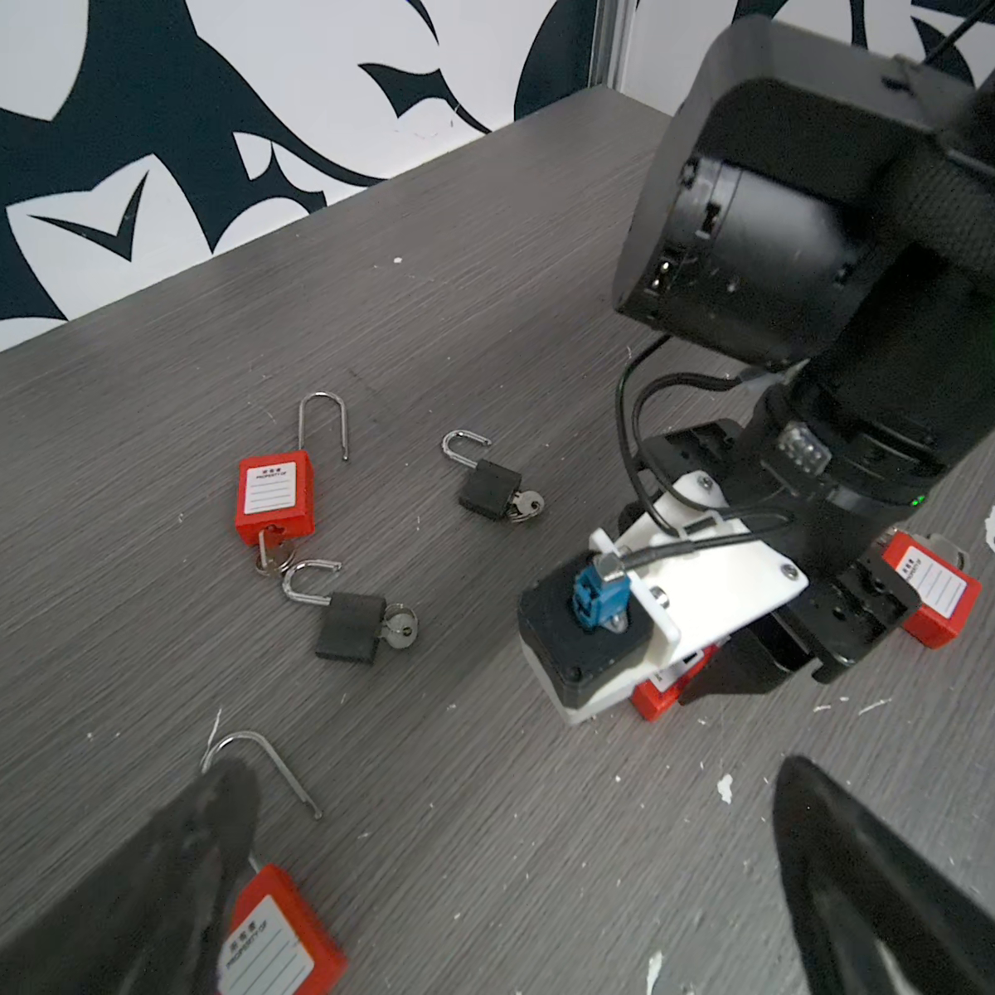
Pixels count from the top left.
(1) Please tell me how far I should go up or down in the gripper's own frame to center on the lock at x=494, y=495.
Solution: 2.8 inches down
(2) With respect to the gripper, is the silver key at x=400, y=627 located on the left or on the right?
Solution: left
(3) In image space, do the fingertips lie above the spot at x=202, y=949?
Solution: yes
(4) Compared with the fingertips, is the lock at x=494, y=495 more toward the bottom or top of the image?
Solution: top
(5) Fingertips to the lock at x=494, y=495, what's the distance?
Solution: 9.5 inches
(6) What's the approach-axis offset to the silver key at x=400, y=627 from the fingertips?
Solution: 6.5 inches
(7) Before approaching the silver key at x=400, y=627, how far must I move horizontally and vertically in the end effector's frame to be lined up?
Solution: 2.1 inches to the left, then 4.3 inches down
